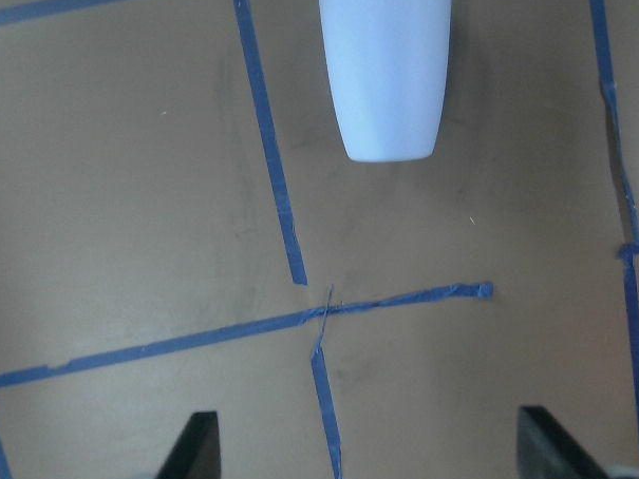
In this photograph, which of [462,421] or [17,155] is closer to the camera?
[17,155]

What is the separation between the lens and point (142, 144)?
1.098 feet

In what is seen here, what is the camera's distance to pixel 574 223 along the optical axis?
1.142 ft

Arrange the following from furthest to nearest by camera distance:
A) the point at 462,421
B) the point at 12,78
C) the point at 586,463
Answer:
the point at 462,421, the point at 12,78, the point at 586,463

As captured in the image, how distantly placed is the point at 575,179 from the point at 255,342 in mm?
256

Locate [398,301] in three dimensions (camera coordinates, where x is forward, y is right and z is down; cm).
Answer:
(35.2, 5.7, 4.5)

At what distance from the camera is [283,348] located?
13.96 inches

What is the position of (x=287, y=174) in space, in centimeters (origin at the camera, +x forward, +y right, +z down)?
(34.0, -2.2, -4.5)

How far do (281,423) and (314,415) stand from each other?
0.082ft

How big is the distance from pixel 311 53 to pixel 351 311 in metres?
0.18

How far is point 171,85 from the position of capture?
1.084 ft

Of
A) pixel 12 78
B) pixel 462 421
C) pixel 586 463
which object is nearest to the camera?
pixel 586 463

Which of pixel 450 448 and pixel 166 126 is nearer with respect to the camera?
pixel 166 126

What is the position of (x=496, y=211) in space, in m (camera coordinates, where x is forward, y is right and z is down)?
(0.346, 0.126, -0.020)

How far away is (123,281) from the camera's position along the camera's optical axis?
0.35 metres

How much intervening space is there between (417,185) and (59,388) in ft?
0.97

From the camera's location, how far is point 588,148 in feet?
1.12

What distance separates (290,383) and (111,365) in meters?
0.13

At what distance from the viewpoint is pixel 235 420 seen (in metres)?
0.36

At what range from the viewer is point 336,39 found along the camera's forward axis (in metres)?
0.28

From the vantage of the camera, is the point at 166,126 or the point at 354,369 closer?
the point at 166,126

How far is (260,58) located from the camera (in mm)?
330

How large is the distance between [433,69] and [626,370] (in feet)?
0.89
